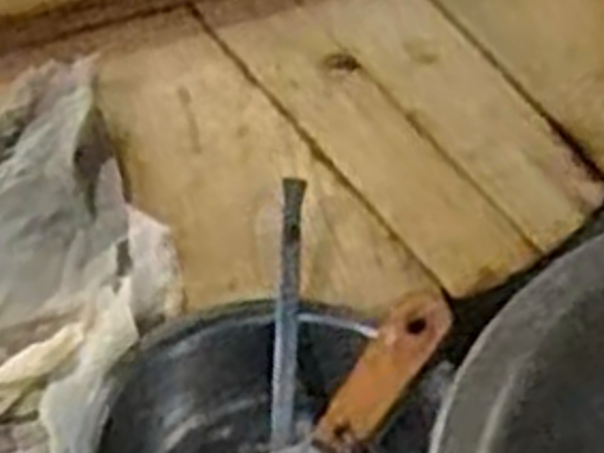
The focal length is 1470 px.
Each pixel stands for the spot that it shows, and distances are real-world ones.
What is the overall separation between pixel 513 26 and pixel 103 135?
11.55 inches

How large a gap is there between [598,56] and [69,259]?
37.5 centimetres

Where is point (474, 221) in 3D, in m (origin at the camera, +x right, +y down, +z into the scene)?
(0.100, -0.003, 0.862)

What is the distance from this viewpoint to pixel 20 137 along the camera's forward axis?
816mm

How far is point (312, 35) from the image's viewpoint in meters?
0.95

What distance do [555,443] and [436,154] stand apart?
204mm

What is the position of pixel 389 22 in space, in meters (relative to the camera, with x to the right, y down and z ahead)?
(0.057, -0.133, 0.963)

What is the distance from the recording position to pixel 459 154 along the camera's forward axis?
89.7 cm

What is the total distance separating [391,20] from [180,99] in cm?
15.8

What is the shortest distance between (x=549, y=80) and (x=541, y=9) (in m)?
0.07

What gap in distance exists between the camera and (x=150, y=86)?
0.91 meters

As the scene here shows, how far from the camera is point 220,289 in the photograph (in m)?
0.81

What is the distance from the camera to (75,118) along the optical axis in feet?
2.74

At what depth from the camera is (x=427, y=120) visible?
2.996ft

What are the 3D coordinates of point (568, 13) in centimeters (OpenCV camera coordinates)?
(17.6, -14.1, 98.3)

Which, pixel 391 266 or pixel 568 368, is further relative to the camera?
pixel 391 266

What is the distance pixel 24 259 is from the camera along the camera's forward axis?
2.591 ft

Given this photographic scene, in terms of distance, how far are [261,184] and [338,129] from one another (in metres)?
0.06

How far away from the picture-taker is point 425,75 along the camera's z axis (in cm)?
93.8
